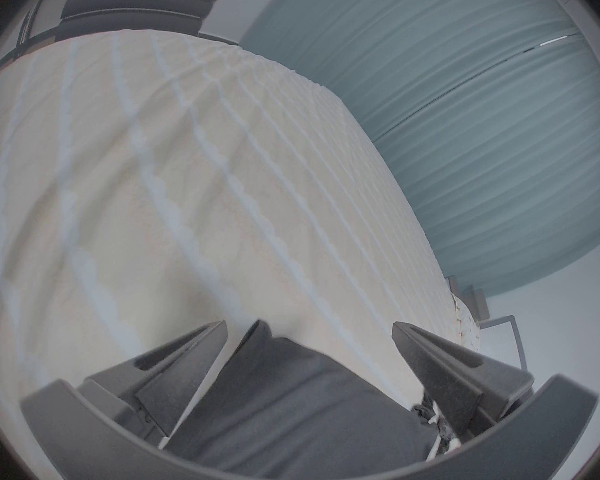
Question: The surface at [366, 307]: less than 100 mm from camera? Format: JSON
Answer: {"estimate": false}

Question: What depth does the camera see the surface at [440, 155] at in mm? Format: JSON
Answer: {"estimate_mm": 940}

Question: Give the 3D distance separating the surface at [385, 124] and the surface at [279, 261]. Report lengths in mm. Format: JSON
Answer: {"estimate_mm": 1319}

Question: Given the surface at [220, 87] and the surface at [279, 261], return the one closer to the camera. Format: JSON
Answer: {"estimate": "surface at [279, 261]"}

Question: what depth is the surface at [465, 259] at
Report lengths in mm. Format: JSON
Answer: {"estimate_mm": 1133}

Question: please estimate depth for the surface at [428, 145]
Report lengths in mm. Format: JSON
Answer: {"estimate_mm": 956}

